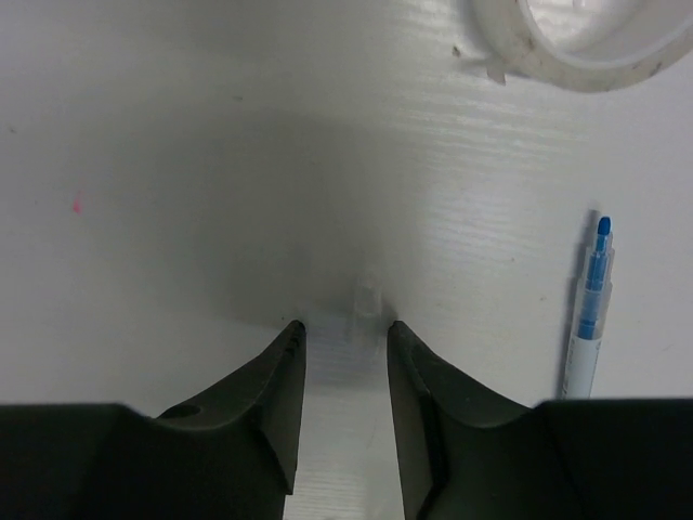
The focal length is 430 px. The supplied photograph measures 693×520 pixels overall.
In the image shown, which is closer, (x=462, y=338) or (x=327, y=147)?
(x=327, y=147)

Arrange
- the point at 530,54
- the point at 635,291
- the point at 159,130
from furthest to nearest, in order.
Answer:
the point at 635,291
the point at 159,130
the point at 530,54

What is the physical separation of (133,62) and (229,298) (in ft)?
0.240

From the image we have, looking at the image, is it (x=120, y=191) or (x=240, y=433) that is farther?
(x=120, y=191)

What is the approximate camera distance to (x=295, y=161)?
0.385 feet

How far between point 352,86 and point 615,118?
0.230 feet

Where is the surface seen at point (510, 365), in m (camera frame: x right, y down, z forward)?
(0.060, 0.039, 0.160)

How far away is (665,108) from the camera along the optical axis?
111mm

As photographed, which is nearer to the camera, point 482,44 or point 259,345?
point 482,44

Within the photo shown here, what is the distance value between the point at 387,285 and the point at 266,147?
0.057 meters

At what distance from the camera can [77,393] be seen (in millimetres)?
166

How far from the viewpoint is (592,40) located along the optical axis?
0.100 m

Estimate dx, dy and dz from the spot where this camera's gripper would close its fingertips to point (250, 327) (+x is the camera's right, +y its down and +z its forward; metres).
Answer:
(-0.033, -0.001, 0.000)

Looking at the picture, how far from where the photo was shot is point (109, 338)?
151mm

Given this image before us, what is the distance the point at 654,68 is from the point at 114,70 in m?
0.125

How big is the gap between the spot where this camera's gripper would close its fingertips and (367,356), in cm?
1.6

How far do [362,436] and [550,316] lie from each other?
92 millimetres

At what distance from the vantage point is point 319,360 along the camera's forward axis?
0.517 ft

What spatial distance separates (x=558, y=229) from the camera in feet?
0.424

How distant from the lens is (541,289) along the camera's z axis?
14.2 cm

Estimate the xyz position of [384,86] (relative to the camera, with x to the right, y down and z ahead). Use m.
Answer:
(0.008, -0.045, 0.107)

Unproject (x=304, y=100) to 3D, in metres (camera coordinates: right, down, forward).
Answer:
(-0.012, -0.042, 0.109)

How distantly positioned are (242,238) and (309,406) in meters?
0.079

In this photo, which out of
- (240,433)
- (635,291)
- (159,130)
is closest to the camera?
(240,433)

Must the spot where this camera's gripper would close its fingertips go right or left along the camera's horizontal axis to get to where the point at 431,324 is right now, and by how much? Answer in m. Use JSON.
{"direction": "right", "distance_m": 0.030}

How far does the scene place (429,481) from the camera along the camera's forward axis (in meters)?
0.073

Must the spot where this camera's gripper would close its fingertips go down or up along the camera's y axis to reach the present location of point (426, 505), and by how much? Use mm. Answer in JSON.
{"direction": "down", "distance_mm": 21}
